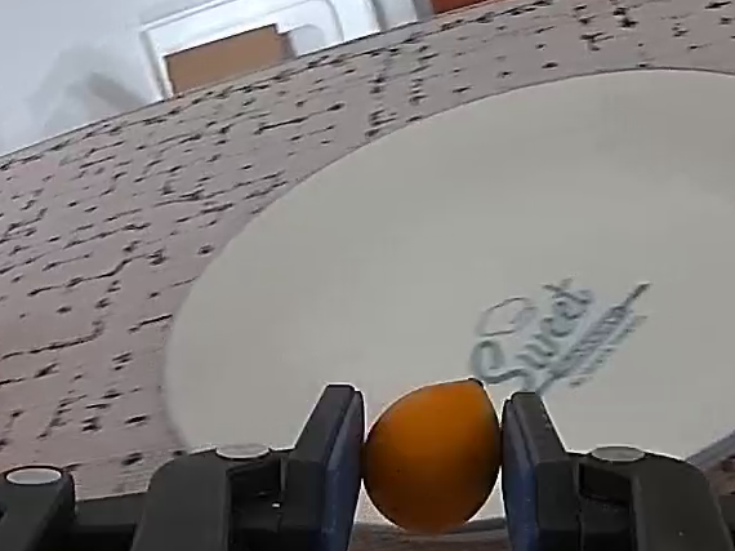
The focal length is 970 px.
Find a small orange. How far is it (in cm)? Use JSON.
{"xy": [428, 460], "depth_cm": 12.3}
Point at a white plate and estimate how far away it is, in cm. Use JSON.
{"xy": [666, 250], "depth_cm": 28.9}
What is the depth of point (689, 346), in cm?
25.0
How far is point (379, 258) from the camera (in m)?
0.323
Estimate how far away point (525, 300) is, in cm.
29.4
